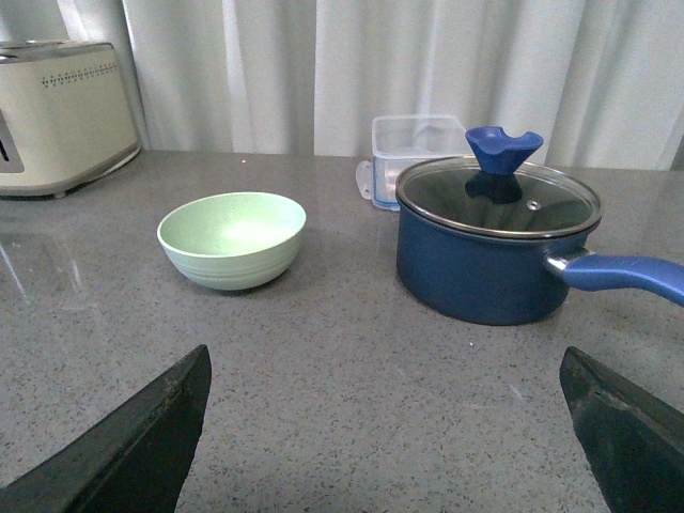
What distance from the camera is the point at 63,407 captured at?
0.279m

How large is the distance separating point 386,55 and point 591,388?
0.674 m

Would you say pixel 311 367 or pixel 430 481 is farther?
pixel 311 367

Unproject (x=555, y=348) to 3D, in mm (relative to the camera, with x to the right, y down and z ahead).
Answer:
(163, 67, 324)

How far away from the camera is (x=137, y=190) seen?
23.84 inches

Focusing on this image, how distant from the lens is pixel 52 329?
347mm

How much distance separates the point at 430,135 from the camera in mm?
699

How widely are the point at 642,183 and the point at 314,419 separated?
62.5cm

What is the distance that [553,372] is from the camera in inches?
11.97

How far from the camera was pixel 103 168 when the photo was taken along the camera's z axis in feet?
2.122

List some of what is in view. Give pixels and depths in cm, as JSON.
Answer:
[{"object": "dark blue pot", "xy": [494, 250], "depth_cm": 30.5}, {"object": "green bowl", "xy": [232, 239], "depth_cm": 44.3}]

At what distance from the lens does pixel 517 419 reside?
0.885ft

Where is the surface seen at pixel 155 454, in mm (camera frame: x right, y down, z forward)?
(-34, 35, 76)

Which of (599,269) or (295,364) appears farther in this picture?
(295,364)

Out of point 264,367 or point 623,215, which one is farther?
point 623,215

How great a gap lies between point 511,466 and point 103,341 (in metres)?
0.305

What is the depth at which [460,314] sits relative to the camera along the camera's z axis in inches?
13.77

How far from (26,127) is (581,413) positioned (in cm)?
64.6
